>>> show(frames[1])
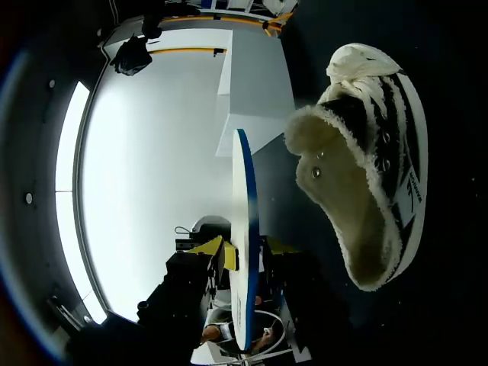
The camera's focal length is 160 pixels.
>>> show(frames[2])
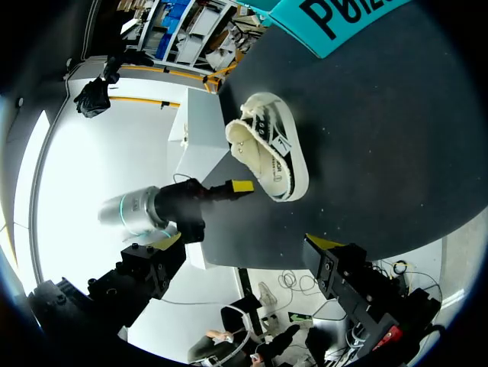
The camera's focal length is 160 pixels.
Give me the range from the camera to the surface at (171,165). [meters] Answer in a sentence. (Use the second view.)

It's about 0.76 m away.

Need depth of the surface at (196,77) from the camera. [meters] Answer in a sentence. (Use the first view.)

The depth is 1.40 m.

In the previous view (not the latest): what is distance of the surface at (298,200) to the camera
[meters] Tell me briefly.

Estimated at 0.31 m.

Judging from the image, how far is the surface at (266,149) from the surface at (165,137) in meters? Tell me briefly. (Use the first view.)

Looks like 1.23 m.

